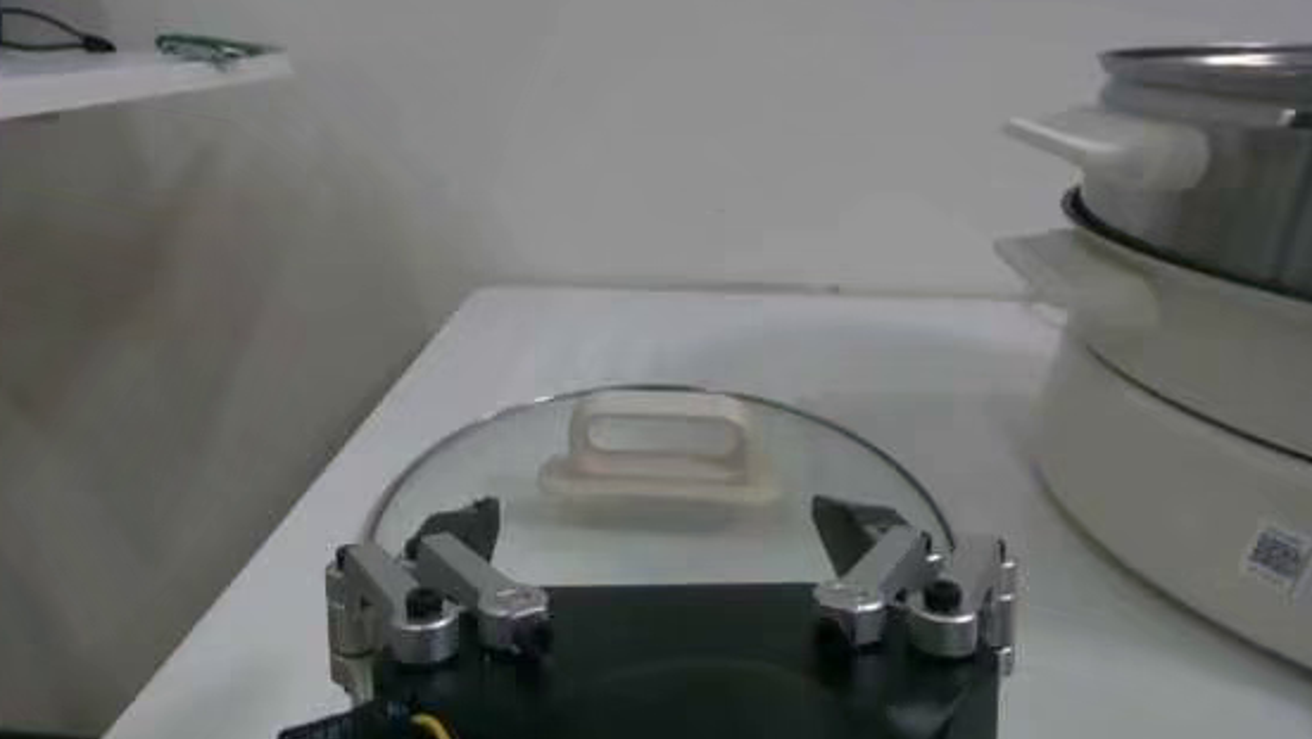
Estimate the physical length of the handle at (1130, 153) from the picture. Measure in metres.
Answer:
0.08 metres.
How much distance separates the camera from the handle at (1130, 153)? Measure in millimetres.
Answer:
299 millimetres.
